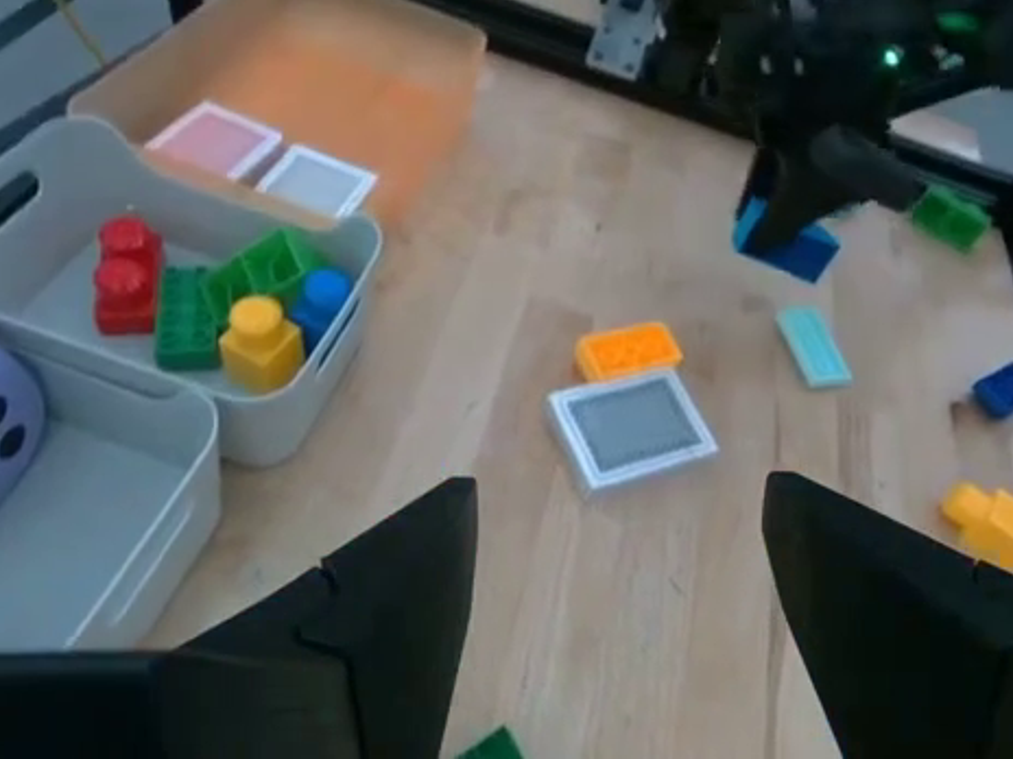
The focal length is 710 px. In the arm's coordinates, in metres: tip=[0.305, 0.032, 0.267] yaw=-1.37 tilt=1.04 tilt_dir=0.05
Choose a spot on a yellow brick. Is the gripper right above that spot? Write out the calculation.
Yellow brick: at (263, 341)
Going straight down, the gripper lands: below the image
Offset right in the image: about -0.113 m
Offset up in the image: about 0.191 m
Image right, in the arm's axes = (cos(yaw), sin(yaw)) = (cos(-1.37), sin(-1.37)) = (0.199, -0.980)
Image up, in the arm's axes = (-sin(yaw), cos(yaw)) = (0.980, 0.199)
Move = offset right * image right + offset up * image up = -0.113 * (0.199, -0.980) + 0.191 * (0.980, 0.199) = (0.165, 0.149) m
Goal = tip + move = (0.305, 0.032) + (0.165, 0.149) = (0.470, 0.181) m
Distance to move = sqrt(0.165^2 + 0.149^2) = 0.222 m
Lined up (within 0.02 m)? 0.222 >= 0.02, so no
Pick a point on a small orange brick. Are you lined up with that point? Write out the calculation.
Small orange brick: at (625, 352)
Going straight down, the gripper lands: below the image
Offset right in the image: about 0.098 m
Offset up in the image: about 0.247 m
Image right, in the arm's axes = (cos(yaw), sin(yaw)) = (cos(-1.37), sin(-1.37)) = (0.199, -0.980)
Image up, in the arm's axes = (-sin(yaw), cos(yaw)) = (0.980, 0.199)
Move = offset right * image right + offset up * image up = 0.098 * (0.199, -0.980) + 0.247 * (0.980, 0.199) = (0.262, -0.047) m
Goal = tip + move = (0.305, 0.032) + (0.262, -0.047) = (0.567, -0.015) m
Distance to move = sqrt(0.262^2 + (-0.047)^2) = 0.266 m
Lined up (within 0.02 m)? 0.266 >= 0.02, so no
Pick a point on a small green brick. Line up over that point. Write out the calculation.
Small green brick: at (184, 332)
Going straight down, the gripper lands: below the image
Offset right in the image: about -0.164 m
Offset up in the image: about 0.213 m
Image right, in the arm's axes = (cos(yaw), sin(yaw)) = (cos(-1.37), sin(-1.37)) = (0.199, -0.980)
Image up, in the arm's axes = (-sin(yaw), cos(yaw)) = (0.980, 0.199)
Move = offset right * image right + offset up * image up = -0.164 * (0.199, -0.980) + 0.213 * (0.980, 0.199) = (0.176, 0.203) m
Goal = tip + move = (0.305, 0.032) + (0.176, 0.203) = (0.481, 0.235) m
Distance to move = sqrt(0.176^2 + 0.203^2) = 0.269 m
Lined up already (within 0.02 m)? 0.269 >= 0.02, so no
